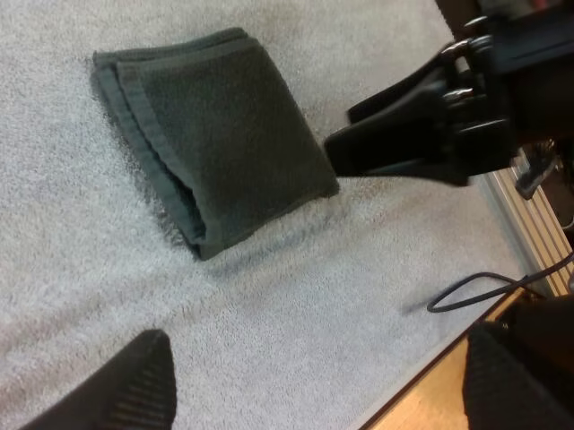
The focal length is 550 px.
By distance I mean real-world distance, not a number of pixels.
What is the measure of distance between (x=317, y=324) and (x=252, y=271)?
6.8 centimetres

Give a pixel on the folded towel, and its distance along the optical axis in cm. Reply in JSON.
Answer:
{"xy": [211, 144], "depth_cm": 39.7}

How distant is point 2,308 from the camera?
304 mm

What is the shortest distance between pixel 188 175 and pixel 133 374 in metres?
0.307

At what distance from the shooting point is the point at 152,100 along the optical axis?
38.1 centimetres

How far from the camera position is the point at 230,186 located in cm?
39.6

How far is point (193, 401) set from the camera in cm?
34.9

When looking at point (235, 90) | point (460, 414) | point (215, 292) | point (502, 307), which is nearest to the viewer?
point (215, 292)

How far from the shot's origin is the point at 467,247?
1.812 ft

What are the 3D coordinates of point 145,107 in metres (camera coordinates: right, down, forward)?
(-0.105, -0.081, 0.378)

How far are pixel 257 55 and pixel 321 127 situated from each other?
0.273ft

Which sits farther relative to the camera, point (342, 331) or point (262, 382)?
point (342, 331)

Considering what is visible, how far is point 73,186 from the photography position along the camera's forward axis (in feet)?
1.131

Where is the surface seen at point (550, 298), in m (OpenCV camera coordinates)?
(0.282, 0.083, 0.618)

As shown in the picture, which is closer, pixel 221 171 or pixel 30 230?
pixel 30 230

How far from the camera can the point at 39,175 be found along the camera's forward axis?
1.102 feet

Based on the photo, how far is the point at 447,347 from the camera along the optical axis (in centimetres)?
49.5

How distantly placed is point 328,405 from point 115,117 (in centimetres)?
25.6
